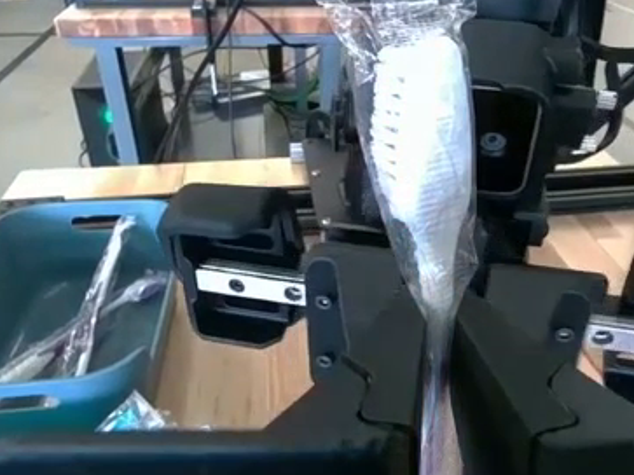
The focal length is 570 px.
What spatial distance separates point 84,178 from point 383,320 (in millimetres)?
696

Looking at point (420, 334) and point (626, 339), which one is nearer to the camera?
point (420, 334)

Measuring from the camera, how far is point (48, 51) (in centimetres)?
430.9

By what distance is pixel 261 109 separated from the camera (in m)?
2.890

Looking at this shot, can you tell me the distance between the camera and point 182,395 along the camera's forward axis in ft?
1.415

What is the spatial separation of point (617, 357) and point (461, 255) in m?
0.129

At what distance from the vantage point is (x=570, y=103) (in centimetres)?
16.6

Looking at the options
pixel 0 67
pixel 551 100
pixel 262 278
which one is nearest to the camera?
pixel 551 100

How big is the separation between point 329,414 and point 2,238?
497mm

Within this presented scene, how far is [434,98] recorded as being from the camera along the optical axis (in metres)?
0.097

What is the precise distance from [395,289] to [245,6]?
4.958 ft

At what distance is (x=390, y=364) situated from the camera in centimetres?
7.4

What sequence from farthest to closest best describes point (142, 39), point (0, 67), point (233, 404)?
point (0, 67) → point (142, 39) → point (233, 404)

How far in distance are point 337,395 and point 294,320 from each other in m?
0.155

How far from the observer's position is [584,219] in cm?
61.4

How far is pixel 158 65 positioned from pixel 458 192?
2.549 metres

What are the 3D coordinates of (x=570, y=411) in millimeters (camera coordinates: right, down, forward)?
(28, 19, 60)

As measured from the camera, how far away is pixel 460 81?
0.098 metres

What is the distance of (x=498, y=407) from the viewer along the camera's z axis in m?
0.068

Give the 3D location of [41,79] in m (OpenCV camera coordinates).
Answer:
(-1.745, -1.010, 3.788)

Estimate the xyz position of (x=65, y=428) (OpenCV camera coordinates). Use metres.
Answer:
(-0.149, 0.115, 0.359)

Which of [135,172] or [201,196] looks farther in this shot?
[135,172]

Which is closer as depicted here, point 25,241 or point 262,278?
point 262,278
